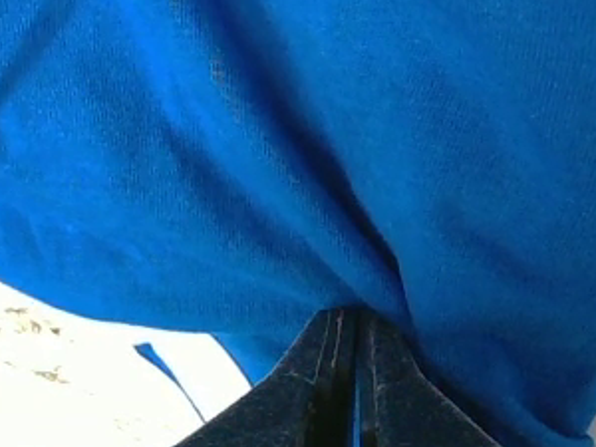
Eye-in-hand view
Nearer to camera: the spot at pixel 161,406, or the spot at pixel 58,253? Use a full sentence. Looking at the spot at pixel 161,406 and the spot at pixel 58,253, the camera sits closer to the spot at pixel 58,253.
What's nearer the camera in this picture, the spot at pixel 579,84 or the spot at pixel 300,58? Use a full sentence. Of the two, the spot at pixel 579,84 and the spot at pixel 300,58, the one nearest the camera is the spot at pixel 579,84.
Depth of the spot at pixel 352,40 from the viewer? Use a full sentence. The camera depth at the spot at pixel 352,40 is 112 millimeters.
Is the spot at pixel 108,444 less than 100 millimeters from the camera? no
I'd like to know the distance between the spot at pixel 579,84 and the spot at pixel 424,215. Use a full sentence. The direct distance between the spot at pixel 579,84 and the spot at pixel 424,215 works out to 31 millimeters.
